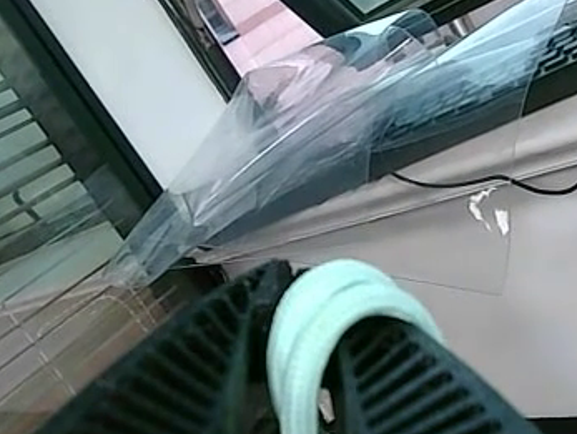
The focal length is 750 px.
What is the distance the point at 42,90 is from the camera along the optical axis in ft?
2.291

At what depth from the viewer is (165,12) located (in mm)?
770

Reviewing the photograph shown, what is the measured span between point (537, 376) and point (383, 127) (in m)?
0.226

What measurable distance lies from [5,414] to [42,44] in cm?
32.1

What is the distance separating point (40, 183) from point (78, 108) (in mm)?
86

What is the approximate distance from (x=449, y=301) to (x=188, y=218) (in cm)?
22.5

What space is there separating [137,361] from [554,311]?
474mm

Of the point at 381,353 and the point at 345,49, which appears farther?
the point at 345,49

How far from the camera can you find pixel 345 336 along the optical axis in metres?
0.115

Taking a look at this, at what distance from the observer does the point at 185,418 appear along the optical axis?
0.099 meters

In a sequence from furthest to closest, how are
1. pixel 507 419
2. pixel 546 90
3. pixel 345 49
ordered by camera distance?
1. pixel 345 49
2. pixel 546 90
3. pixel 507 419

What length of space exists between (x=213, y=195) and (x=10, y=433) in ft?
0.872

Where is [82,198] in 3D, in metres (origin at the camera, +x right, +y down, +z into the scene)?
(-0.201, -0.019, 0.754)

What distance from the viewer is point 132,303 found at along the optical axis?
0.743 m

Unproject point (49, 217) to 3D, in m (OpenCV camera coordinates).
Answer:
(-0.225, -0.001, 0.729)

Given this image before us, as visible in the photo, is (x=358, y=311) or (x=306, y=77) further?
(x=306, y=77)

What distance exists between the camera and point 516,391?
0.593 meters

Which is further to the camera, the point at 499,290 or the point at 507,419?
the point at 499,290

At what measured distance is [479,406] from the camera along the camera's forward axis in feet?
0.319

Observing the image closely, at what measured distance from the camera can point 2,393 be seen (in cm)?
67.4

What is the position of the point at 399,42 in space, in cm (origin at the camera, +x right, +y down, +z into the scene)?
(9.9, -15.5, 65.4)

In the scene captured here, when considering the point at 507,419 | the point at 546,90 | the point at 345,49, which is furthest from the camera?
the point at 345,49

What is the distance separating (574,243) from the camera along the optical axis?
0.483 metres
